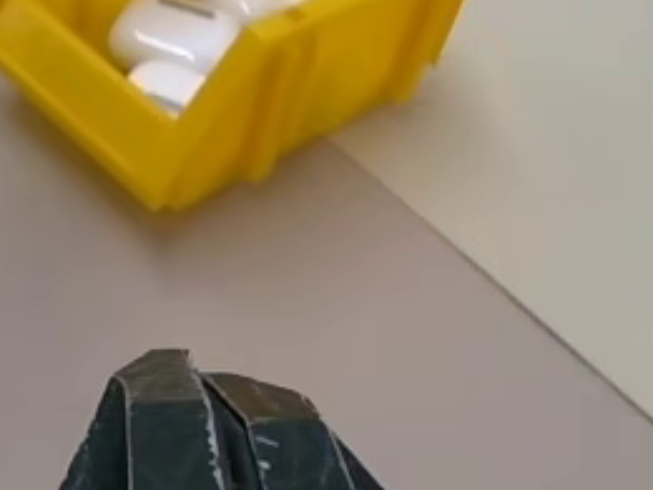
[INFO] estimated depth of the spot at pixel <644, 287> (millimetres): 391
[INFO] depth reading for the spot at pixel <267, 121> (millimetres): 333
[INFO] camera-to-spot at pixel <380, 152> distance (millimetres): 399
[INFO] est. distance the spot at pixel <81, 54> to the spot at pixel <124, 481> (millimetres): 280
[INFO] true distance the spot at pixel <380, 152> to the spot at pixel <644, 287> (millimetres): 108
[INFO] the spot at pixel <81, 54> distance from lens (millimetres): 328
